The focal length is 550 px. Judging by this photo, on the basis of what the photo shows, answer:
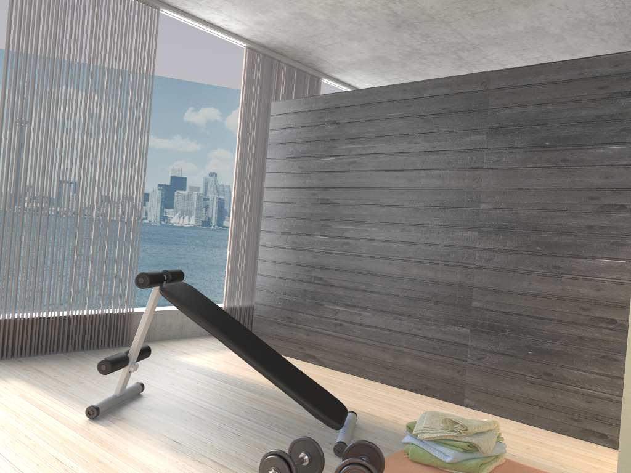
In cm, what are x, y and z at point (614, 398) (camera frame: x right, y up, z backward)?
(160, -87, -292)

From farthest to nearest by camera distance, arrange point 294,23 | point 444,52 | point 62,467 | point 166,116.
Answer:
point 166,116 → point 444,52 → point 294,23 → point 62,467

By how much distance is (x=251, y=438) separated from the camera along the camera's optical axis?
8.63ft

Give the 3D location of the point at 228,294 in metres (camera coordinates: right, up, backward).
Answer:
(-0.81, -0.54, -5.13)

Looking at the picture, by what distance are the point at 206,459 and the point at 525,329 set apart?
198 centimetres

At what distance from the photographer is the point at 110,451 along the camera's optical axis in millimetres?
2355

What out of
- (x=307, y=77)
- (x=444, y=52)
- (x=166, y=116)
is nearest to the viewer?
(x=444, y=52)

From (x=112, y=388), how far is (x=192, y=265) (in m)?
30.7

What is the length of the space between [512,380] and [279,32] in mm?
3424

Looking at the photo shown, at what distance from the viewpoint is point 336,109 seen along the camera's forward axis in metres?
4.28

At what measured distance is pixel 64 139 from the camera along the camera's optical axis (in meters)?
30.8

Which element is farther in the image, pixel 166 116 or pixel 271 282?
pixel 166 116

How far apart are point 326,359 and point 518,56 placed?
3.18m

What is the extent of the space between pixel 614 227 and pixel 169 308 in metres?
3.53

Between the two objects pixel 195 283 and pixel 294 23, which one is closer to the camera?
pixel 294 23

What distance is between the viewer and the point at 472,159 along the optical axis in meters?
3.52

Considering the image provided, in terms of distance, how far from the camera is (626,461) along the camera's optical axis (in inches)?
82.7

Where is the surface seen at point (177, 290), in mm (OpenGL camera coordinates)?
(-714, -279, -2832)

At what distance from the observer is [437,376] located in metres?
3.59

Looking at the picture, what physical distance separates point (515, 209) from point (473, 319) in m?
0.73

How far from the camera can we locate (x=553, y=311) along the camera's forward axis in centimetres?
315

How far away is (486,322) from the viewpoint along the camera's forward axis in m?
3.40

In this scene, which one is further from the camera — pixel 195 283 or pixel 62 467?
pixel 195 283
